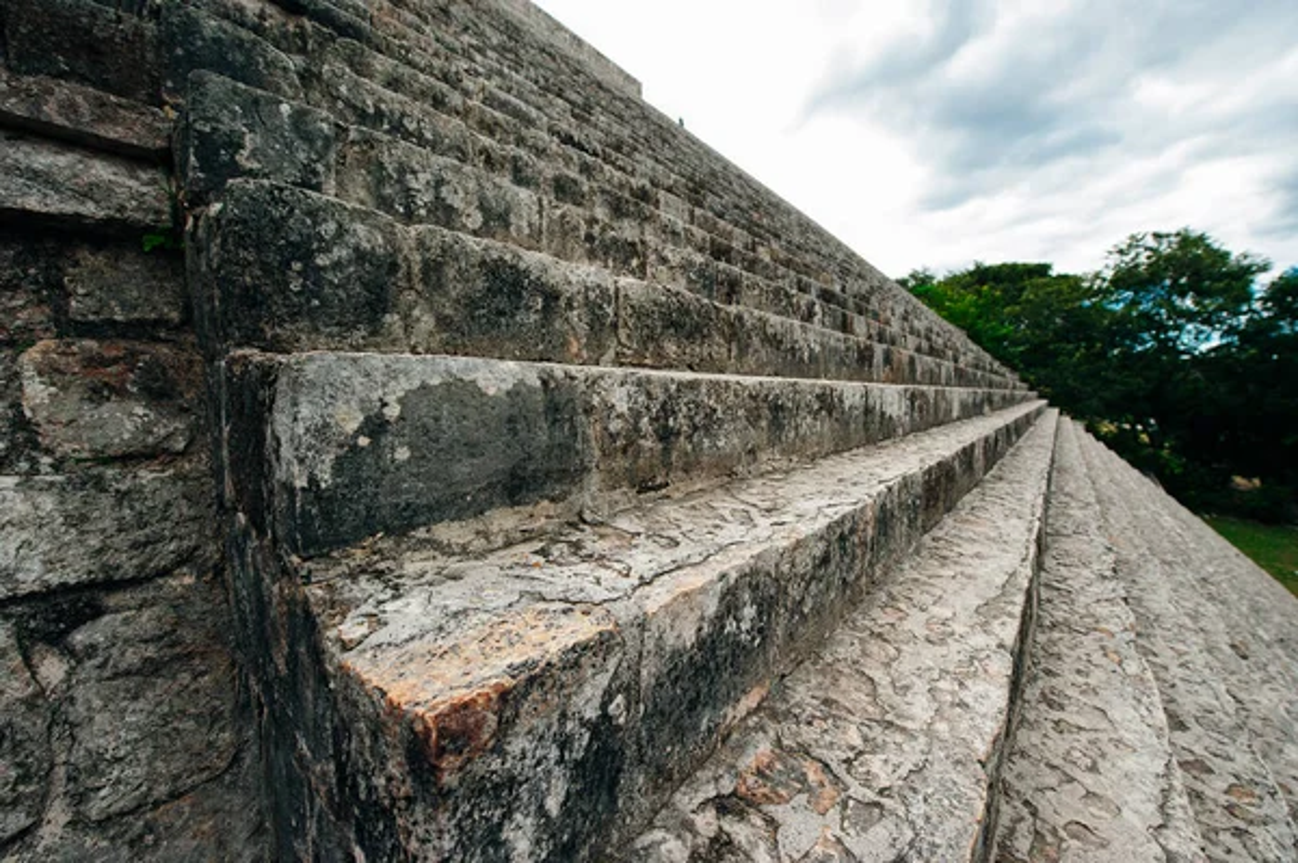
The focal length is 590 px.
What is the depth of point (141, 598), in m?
1.757
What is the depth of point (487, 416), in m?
1.634
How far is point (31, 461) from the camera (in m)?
1.626
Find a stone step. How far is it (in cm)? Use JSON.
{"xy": [489, 303], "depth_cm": 191.6}
